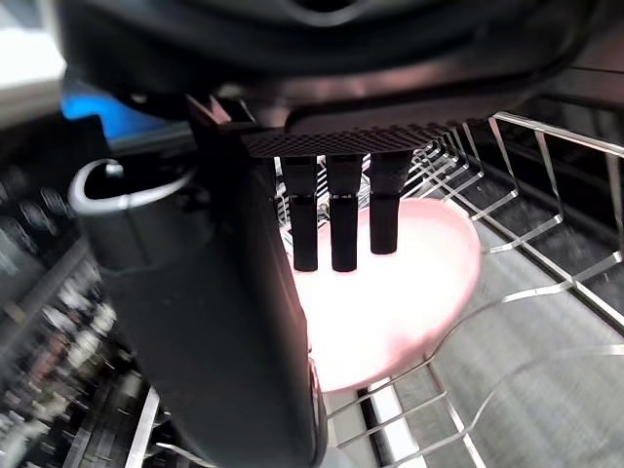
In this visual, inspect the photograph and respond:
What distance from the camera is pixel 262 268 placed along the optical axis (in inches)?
2.37

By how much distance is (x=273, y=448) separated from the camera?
7.0 cm

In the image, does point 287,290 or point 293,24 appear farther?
point 287,290

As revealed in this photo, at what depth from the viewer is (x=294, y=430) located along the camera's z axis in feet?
0.230

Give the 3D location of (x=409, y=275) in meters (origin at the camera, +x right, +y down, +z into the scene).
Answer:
(0.068, 0.029, 0.223)

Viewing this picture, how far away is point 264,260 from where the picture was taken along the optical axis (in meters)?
0.061

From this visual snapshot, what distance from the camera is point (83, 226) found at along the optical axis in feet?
0.152

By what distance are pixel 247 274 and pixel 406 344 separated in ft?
0.474

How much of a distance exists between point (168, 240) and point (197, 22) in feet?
0.102

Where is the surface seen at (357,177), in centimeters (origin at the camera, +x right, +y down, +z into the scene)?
(1.8, -2.8, 13.7)

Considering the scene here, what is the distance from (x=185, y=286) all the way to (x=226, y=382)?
2.3cm

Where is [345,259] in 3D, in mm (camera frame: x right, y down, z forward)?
(14, 12, 158)

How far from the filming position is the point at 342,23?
40mm

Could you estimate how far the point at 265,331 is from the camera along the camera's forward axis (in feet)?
0.197

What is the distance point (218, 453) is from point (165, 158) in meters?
0.067

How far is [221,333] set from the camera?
0.183ft

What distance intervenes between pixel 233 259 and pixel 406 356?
0.143 meters

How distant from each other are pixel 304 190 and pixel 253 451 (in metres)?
0.099

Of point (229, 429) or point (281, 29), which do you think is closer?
point (281, 29)

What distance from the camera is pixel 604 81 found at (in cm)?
13.8
